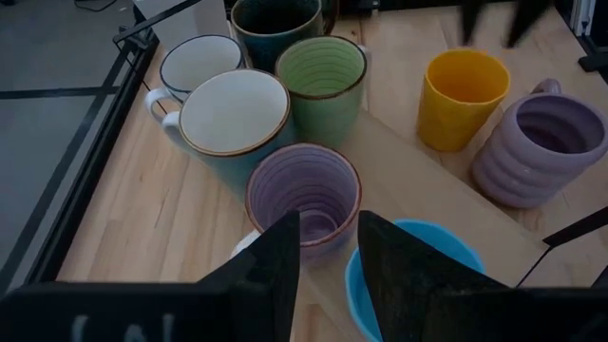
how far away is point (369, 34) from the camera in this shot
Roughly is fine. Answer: 0.53 metres
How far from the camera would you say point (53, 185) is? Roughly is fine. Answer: 1.51 metres
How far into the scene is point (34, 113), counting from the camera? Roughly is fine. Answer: 1.79 metres
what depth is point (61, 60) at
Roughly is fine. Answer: 2.04 metres
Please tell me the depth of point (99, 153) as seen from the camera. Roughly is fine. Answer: 0.44 metres
